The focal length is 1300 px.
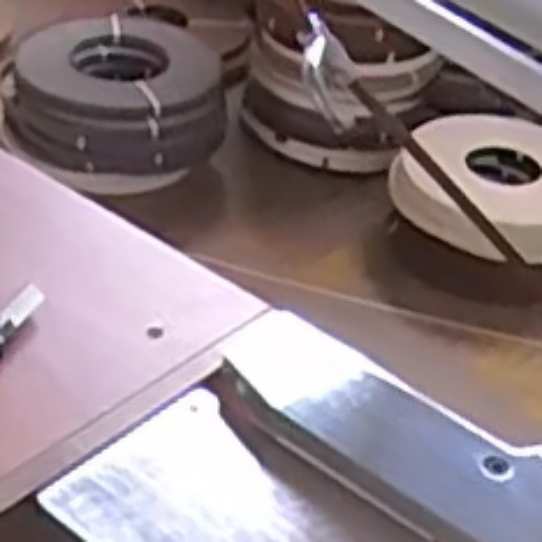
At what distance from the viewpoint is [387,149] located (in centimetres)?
290.6

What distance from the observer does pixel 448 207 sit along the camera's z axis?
2.74 metres

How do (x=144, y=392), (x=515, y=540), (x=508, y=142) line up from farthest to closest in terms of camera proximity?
(x=508, y=142) > (x=144, y=392) > (x=515, y=540)

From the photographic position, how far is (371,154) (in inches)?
113.84

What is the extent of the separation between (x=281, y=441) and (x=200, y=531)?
99mm

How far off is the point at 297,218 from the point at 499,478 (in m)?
2.23

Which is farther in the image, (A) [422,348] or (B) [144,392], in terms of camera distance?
(A) [422,348]

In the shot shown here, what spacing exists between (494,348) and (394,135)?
0.58m

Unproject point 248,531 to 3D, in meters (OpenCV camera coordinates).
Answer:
(-0.012, 0.144, 0.731)

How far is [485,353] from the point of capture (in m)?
2.48

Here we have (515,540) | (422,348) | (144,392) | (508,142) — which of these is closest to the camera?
(515,540)

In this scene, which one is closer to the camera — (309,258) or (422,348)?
(422,348)

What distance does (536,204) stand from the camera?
2693 mm

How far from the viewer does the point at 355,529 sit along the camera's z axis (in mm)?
760

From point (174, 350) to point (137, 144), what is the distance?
5.901 feet

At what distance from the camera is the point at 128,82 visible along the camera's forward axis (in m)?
2.88

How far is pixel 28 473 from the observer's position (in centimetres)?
75.2

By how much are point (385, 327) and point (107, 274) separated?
154.3 cm

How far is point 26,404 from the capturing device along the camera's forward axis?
2.634 ft

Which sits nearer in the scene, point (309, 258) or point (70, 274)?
point (70, 274)

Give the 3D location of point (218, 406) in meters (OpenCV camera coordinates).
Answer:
(-0.033, 0.085, 0.832)

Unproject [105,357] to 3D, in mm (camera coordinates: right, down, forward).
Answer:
(-106, 56, 844)

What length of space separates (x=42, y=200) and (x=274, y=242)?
1.95m
